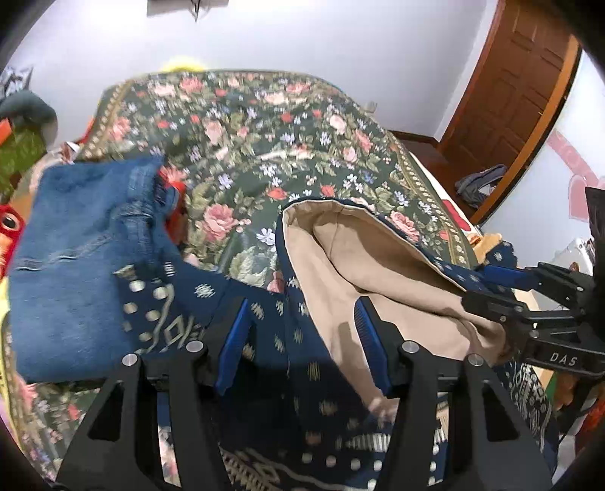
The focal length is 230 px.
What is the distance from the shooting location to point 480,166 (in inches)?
55.25

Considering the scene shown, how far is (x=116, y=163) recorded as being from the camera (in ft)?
0.667

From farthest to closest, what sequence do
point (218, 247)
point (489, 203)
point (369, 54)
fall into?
point (369, 54) > point (489, 203) > point (218, 247)

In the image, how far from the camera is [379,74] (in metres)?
1.195

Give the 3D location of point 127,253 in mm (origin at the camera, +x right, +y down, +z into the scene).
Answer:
(-143, 8, 150)

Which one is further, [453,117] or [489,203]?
[453,117]

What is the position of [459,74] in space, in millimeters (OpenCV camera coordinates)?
(1329, -1442, 1239)

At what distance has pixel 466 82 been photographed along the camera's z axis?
1.239 m

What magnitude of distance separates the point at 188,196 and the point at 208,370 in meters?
0.283

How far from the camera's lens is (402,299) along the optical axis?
170mm

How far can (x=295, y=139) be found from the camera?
1.254 feet

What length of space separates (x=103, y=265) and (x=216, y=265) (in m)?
0.117

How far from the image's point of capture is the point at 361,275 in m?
0.183

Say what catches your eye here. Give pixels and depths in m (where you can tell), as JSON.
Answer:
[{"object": "floral bedspread", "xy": [265, 125], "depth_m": 0.390}, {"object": "navy patterned garment", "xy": [303, 363]}, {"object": "wooden door", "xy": [511, 94]}, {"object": "floor", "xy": [446, 165], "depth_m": 1.661}]

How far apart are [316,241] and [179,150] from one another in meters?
0.320

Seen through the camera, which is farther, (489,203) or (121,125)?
(489,203)

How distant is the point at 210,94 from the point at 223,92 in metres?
0.034

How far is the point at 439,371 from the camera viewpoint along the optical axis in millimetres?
61
